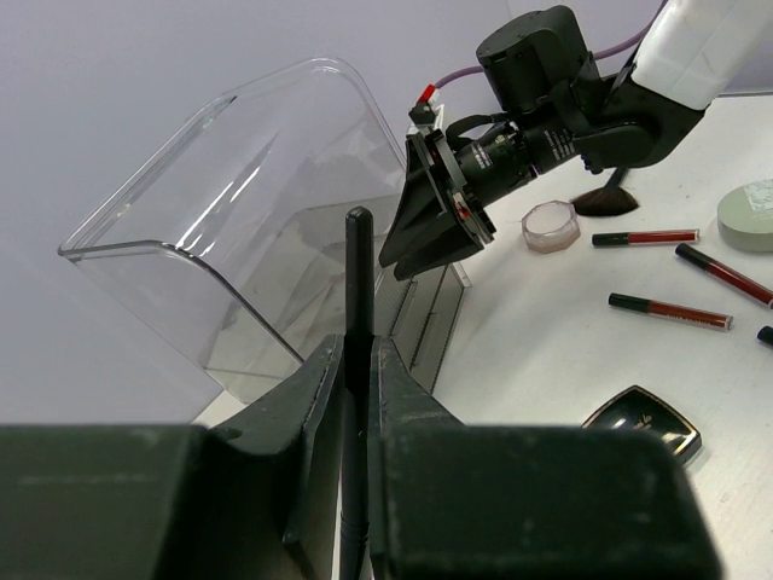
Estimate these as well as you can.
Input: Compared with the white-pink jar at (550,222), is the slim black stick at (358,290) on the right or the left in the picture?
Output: left
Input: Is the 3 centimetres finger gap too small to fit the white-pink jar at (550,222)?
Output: yes
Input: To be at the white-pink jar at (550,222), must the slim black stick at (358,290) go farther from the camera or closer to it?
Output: farther
